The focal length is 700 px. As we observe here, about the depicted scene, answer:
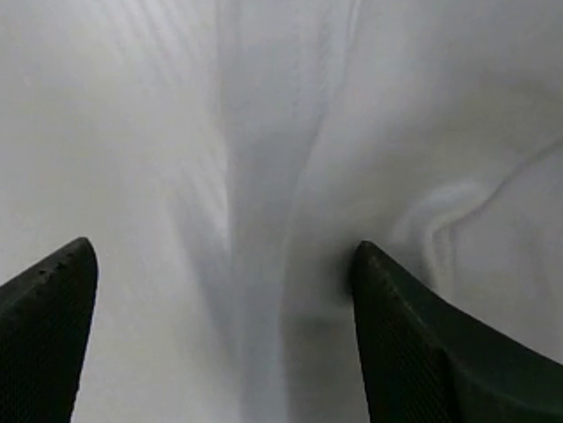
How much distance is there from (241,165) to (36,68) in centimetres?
6.1

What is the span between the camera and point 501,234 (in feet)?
0.541

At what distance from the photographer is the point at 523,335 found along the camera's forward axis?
0.570ft

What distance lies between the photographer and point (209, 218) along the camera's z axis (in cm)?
18.4

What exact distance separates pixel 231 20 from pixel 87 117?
4.9cm

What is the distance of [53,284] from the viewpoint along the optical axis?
0.115 metres

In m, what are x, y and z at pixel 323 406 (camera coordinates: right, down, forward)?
(0.011, 0.051, 0.189)

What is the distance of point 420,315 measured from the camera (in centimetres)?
10.1

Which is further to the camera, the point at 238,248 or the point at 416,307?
the point at 238,248

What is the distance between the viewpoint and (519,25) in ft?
0.455

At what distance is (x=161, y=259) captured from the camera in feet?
0.633

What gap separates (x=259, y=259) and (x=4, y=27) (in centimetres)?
9.1

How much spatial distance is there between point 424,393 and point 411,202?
0.253 feet

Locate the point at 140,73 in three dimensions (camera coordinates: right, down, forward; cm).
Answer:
(-3.6, -3.5, 17.2)

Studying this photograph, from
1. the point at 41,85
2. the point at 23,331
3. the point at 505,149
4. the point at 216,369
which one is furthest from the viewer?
the point at 216,369

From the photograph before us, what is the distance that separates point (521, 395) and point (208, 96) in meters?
0.116

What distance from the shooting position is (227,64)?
0.164 meters

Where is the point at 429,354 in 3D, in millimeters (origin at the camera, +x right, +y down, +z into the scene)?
(18, 18, 89)

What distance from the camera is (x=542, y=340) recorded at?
17.3 cm

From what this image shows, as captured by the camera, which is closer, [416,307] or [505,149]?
[416,307]

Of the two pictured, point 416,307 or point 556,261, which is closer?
point 416,307

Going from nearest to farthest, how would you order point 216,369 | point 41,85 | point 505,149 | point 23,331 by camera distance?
point 23,331, point 505,149, point 41,85, point 216,369

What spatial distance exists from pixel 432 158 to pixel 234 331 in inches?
3.05
